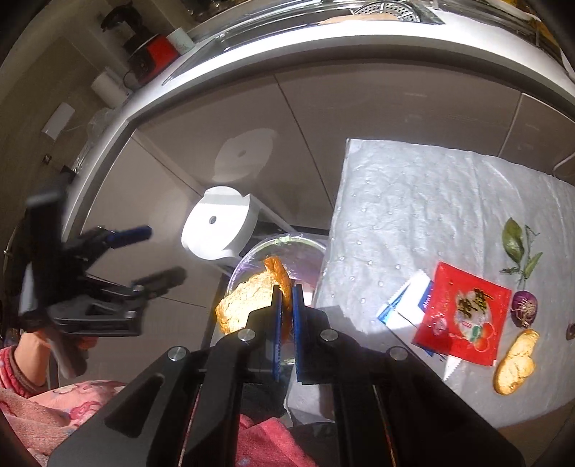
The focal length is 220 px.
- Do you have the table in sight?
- Yep
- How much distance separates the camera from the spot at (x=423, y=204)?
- 24.4 cm
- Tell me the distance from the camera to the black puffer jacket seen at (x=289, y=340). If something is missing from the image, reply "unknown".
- unknown
